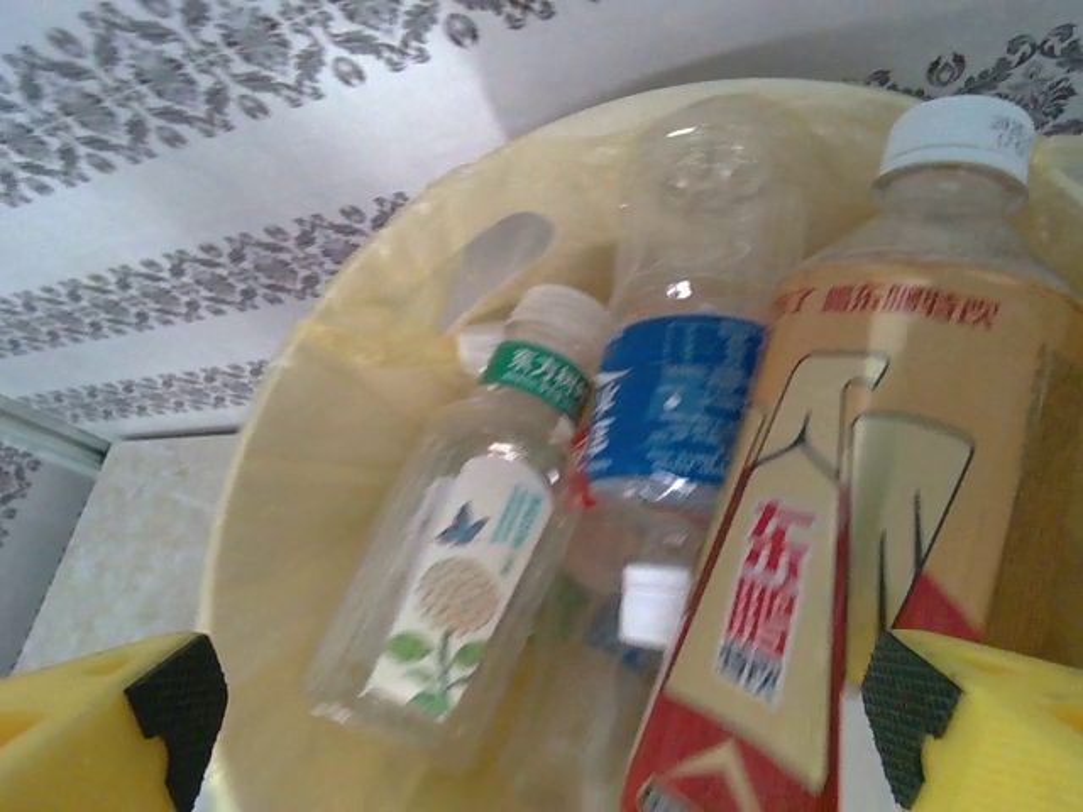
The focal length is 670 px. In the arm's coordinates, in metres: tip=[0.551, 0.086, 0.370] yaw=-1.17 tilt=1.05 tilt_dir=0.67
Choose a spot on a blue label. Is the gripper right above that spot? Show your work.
Blue label: pixel (677, 396)
Where the gripper would land: (660, 711)
Offset right in the image ≈ 0.011 m
Offset up in the image ≈ 0.077 m
Image right, in the arm's axes = (cos(yaw), sin(yaw)) = (cos(-1.17), sin(-1.17)) = (0.390, -0.921)
Image up, in the arm's axes = (-sin(yaw), cos(yaw)) = (0.921, 0.390)
Move = offset right × image right + offset up × image up = 0.011 × (0.390, -0.921) + 0.077 × (0.921, 0.390) = (0.075, 0.020) m
Target = tip + move = (0.551, 0.086) + (0.075, 0.020) = (0.626, 0.106) m
Distance to move = √(0.075² + 0.020²) = 0.078 m
Lined up (within 0.02 m)? 0.078 ≥ 0.02, so no
